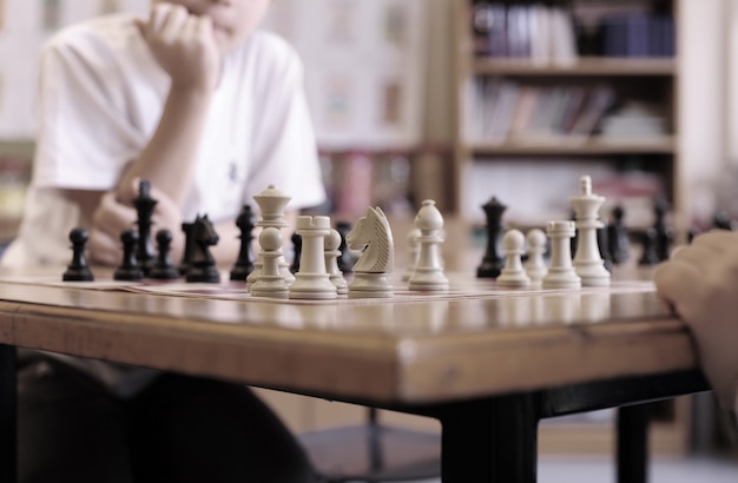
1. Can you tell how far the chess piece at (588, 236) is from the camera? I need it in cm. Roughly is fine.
134 centimeters.
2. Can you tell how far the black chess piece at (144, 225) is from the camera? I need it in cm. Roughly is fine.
145 centimeters.
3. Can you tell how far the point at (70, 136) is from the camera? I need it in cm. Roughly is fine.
173 centimeters.
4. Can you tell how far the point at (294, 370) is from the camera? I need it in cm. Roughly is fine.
94 centimeters.
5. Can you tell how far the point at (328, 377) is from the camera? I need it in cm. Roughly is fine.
93 centimeters.
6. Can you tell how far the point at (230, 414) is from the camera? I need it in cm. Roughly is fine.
151 centimeters.
